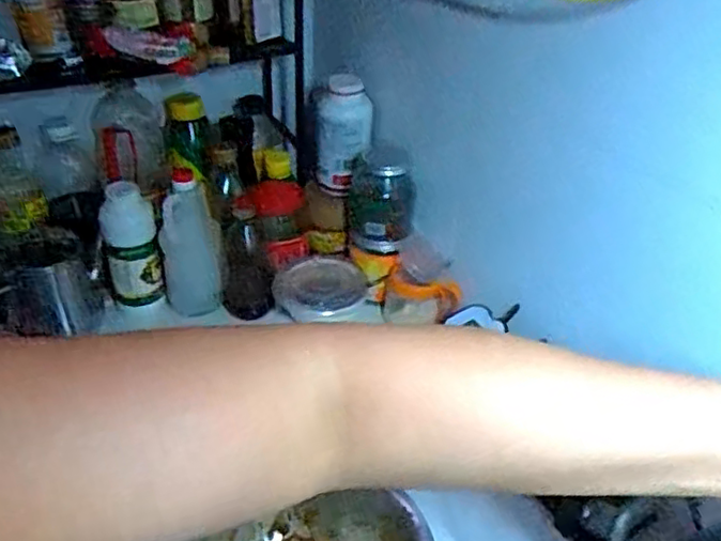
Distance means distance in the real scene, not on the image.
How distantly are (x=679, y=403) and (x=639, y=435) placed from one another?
1.12 inches

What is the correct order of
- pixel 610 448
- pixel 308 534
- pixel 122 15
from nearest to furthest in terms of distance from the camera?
pixel 610 448, pixel 308 534, pixel 122 15

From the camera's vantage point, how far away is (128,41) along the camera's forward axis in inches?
34.15

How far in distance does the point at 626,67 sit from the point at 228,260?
1.924 feet

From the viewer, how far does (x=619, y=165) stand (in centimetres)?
83.9

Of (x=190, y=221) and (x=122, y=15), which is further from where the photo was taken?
(x=190, y=221)

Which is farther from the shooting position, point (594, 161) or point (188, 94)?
point (188, 94)

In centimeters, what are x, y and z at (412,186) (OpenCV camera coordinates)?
(7.3, -11.8, 95.7)

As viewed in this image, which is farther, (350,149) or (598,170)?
(350,149)

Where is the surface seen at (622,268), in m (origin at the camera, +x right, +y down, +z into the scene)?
(0.345, -0.002, 0.902)

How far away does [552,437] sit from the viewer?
0.319 metres

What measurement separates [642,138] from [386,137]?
36.1 cm

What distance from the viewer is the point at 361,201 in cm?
99.9

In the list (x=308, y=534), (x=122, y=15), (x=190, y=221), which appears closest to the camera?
(x=308, y=534)

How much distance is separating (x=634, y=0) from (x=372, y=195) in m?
0.426

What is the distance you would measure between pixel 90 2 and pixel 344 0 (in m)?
0.329

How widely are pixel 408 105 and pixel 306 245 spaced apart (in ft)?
0.831

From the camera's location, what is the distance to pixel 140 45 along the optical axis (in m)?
0.880

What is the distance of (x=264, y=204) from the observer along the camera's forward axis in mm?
1023

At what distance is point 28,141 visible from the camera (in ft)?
2.990

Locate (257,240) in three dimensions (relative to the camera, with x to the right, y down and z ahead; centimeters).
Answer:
(-15.2, -4.5, 100.7)

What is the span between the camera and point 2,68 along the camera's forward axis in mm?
819

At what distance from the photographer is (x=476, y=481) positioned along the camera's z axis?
1.126 ft
